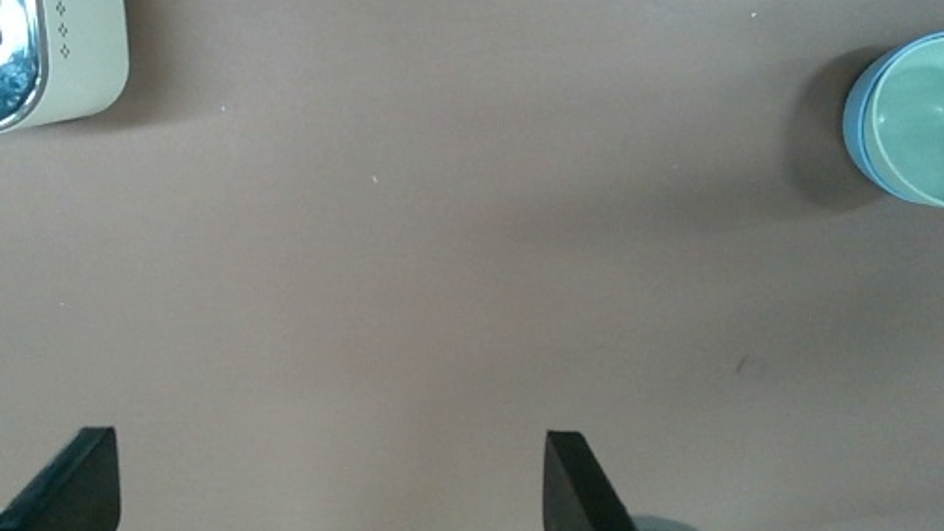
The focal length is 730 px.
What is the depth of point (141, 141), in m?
0.611
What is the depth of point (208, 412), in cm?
65.5
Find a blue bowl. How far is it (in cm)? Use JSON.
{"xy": [857, 111], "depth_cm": 56.8}
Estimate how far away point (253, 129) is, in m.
0.609
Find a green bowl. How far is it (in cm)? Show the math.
Position in the image: (928, 129)
Edge pixels: (904, 45), (904, 200)
Apparent span = 200 - 45 = 155 px
Actual span ~ 12.1 cm
Depth = focal length * actual span / apparent span = 730 * 12.1 / 155 = 57.0 cm
